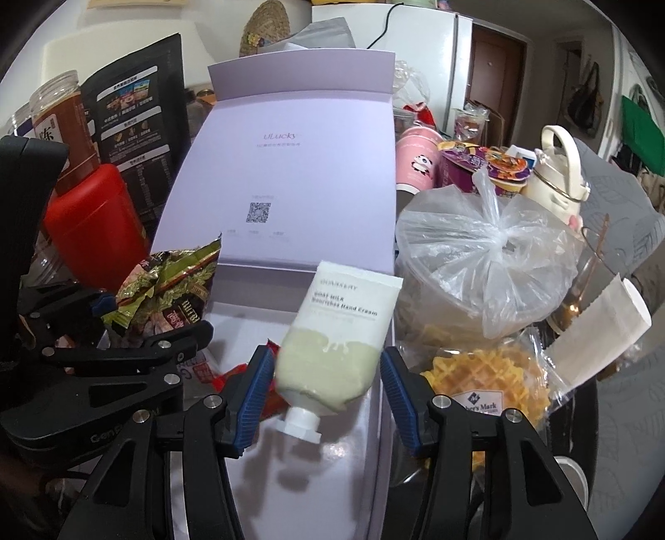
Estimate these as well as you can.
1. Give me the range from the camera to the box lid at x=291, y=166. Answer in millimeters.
208
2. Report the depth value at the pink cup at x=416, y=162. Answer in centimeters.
30.0
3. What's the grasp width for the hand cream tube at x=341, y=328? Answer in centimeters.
4.4
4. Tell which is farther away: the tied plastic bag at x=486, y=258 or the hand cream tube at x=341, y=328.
tied plastic bag
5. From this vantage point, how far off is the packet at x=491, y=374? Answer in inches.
5.3
